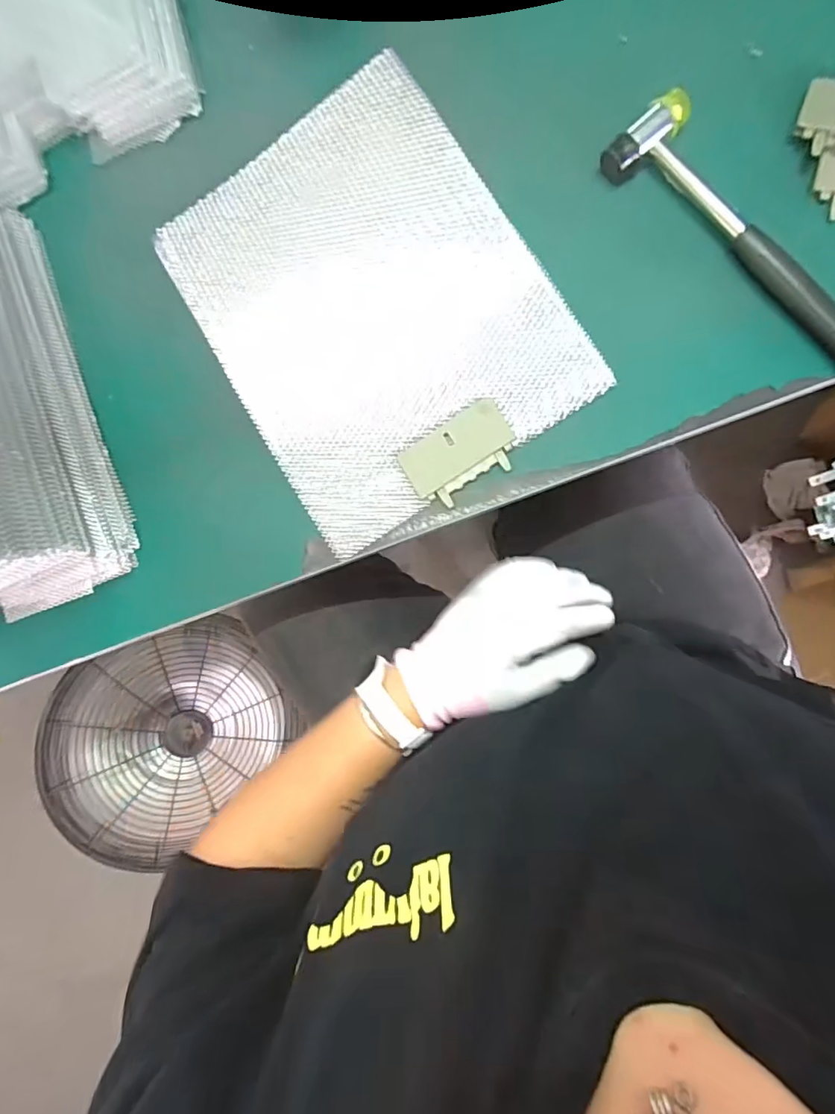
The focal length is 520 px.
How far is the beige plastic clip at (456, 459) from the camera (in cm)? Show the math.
Edges: (412, 488), (509, 424)
Physical size ≈ 9.0 cm
Size in the image = sqrt((509 - 412)^2 + (488 - 424)^2) = 116 px
Distance = focal length * physical size / size in the image = 520 * 9.0 / 116 = 40.3 cm
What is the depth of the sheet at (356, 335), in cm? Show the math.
Edges: (279, 135), (505, 469)
Physical size ≈ 32.2 cm
Size in the image = sqrt((505 - 279)^2 + (469 - 135)^2) = 403 px
Distance = focal length * physical size / size in the image = 520 * 32.2 / 403 = 41.5 cm
